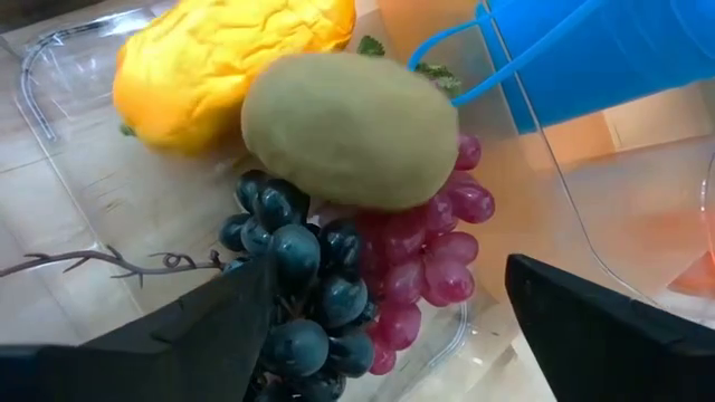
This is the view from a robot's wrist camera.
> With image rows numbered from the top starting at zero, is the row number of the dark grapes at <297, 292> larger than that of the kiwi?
yes
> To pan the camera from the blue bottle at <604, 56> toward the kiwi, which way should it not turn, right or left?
right
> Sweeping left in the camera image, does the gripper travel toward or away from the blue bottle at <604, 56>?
away from
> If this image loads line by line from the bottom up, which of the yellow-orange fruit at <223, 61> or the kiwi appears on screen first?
the kiwi
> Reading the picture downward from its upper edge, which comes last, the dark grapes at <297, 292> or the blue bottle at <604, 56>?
the dark grapes
